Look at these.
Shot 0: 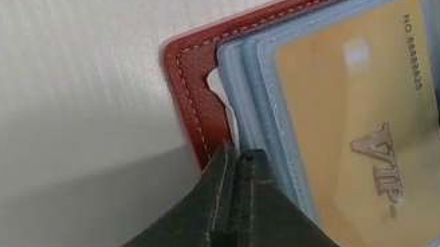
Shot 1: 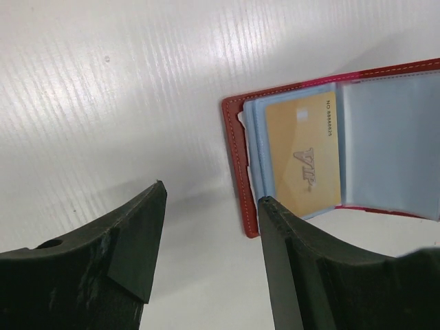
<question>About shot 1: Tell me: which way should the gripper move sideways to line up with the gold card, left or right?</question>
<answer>Right</answer>
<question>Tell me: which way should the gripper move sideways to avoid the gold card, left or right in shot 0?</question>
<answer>Left</answer>
